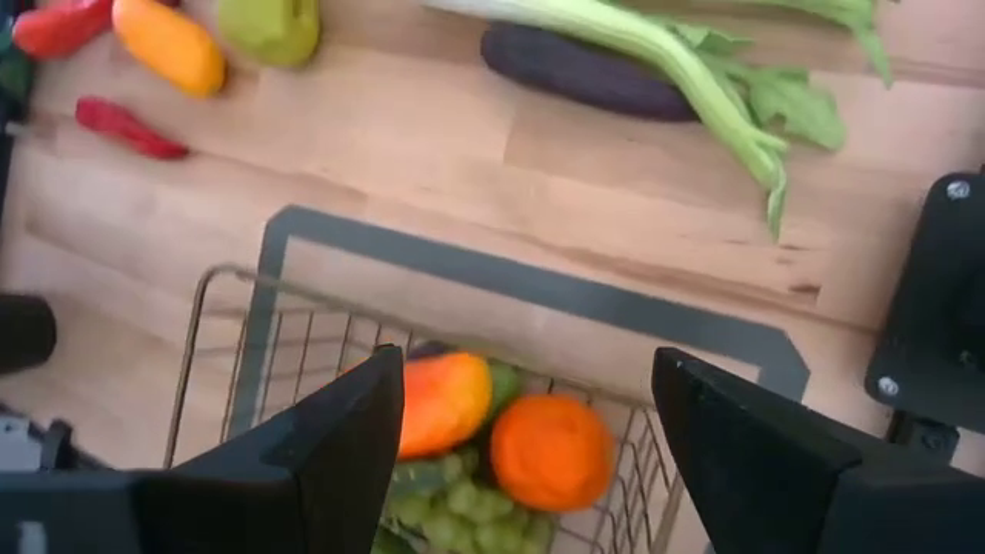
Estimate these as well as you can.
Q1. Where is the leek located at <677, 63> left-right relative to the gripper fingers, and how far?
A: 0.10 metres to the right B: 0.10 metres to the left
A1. A: 0.10 metres to the right

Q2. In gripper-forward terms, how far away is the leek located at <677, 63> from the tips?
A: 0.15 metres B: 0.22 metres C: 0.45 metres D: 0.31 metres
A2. B: 0.22 metres

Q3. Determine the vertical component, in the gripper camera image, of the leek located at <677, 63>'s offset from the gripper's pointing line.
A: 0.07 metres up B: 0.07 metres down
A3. A: 0.07 metres up

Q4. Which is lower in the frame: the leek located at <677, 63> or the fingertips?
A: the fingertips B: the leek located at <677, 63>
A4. A: the fingertips

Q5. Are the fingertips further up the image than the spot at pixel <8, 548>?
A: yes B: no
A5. A: yes

